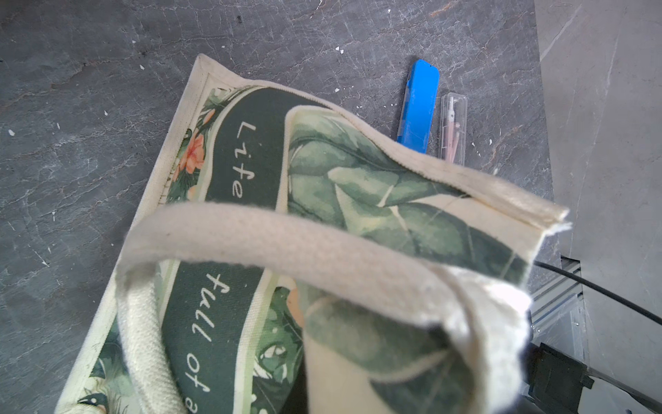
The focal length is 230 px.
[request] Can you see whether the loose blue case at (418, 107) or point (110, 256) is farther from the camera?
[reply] Of the pair the loose blue case at (418, 107) and point (110, 256), the one farther out is the loose blue case at (418, 107).
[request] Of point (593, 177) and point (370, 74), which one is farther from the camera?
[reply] Comparing point (370, 74) with point (593, 177), the object at greater depth is point (593, 177).
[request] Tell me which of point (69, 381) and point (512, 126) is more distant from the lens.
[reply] Comparing point (512, 126) and point (69, 381), the more distant object is point (512, 126).
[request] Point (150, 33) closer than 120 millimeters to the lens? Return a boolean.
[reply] false
